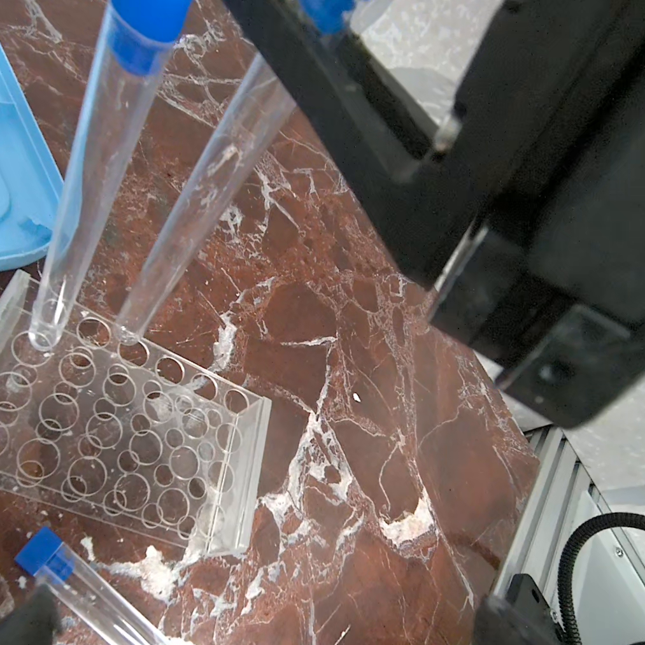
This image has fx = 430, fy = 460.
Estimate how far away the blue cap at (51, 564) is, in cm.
16.7
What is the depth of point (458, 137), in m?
0.074
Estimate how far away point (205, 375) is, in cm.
25.7
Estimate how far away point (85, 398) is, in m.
0.211
